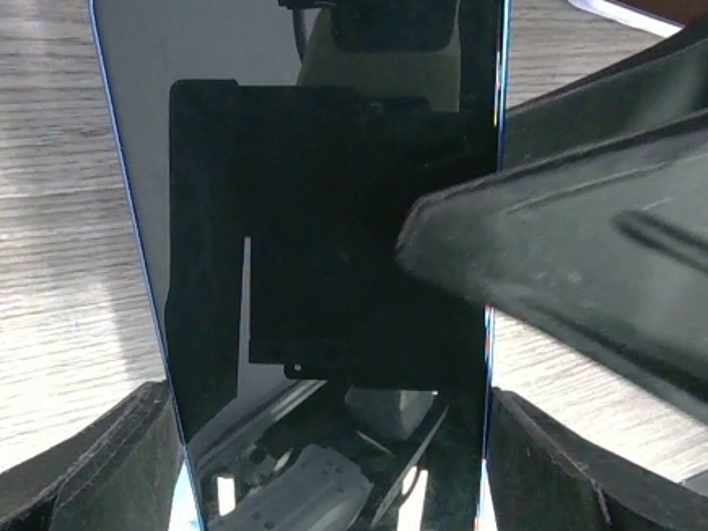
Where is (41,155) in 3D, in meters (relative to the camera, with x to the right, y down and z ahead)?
(-0.076, -0.027, 0.156)

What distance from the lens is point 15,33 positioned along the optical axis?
14.4 centimetres

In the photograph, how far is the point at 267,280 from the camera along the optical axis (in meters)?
0.13

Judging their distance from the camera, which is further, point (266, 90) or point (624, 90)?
point (624, 90)

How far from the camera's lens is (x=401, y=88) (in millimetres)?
114

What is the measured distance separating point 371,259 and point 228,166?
3.2 cm

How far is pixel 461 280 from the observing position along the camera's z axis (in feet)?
0.37

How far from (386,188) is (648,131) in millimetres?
45

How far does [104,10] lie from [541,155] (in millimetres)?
93

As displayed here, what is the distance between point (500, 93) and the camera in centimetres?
11.5

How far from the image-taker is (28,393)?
0.18m

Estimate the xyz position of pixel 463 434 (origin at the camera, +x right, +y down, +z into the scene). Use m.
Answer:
(0.024, 0.038, 0.141)

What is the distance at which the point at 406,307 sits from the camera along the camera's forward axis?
13.0 centimetres

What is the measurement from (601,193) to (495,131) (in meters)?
0.02

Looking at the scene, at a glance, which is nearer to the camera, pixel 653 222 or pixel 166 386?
pixel 653 222

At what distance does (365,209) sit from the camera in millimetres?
121

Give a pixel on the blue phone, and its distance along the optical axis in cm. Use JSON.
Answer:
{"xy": [314, 168], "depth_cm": 11.8}

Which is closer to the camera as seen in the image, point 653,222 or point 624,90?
point 653,222
